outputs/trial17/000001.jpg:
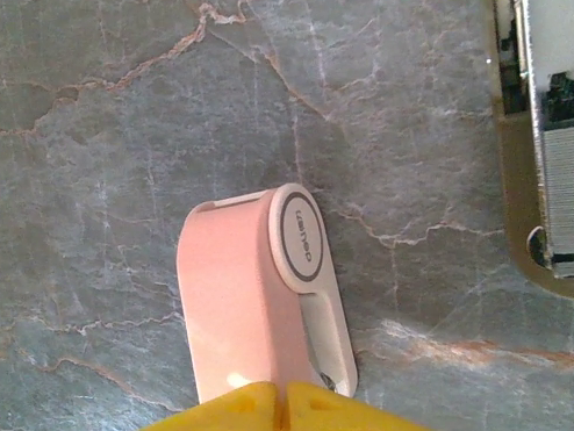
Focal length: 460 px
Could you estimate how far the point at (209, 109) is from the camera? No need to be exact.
0.13 metres
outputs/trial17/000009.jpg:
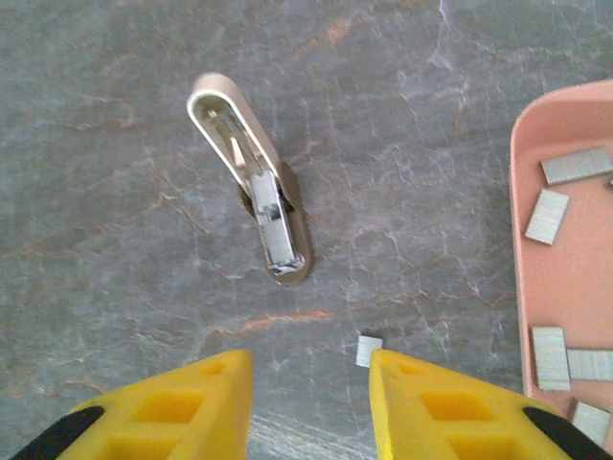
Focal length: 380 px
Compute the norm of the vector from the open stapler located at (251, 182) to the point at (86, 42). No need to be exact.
0.21 metres
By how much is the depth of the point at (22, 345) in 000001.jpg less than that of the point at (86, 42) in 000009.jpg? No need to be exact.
0.10 metres
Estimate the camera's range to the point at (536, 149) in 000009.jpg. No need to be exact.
0.18 metres
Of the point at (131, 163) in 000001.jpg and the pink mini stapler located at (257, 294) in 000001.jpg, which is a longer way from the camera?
the point at (131, 163) in 000001.jpg
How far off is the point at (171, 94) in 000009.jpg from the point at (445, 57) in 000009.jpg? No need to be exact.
0.18 metres
